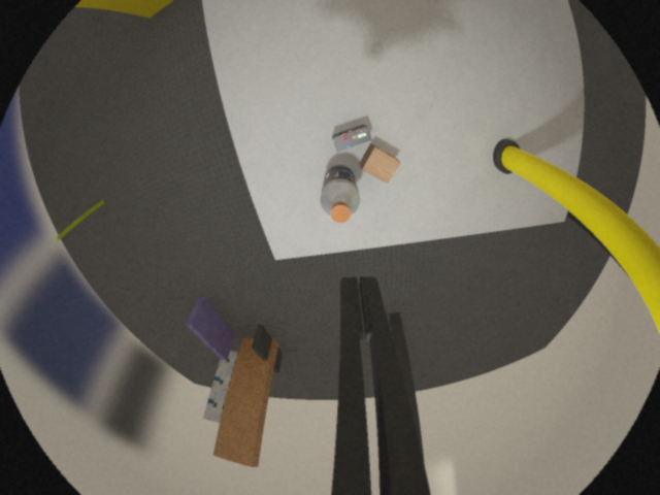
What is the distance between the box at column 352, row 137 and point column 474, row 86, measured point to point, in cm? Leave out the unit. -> 32
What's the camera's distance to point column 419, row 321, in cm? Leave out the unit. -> 197
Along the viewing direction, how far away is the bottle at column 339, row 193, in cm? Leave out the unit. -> 34
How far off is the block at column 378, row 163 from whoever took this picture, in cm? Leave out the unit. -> 38
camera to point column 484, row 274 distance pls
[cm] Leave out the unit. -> 160
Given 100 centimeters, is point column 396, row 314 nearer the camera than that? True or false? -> false
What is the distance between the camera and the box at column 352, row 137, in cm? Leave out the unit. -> 36
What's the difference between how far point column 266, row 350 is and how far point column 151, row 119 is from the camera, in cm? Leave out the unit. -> 112
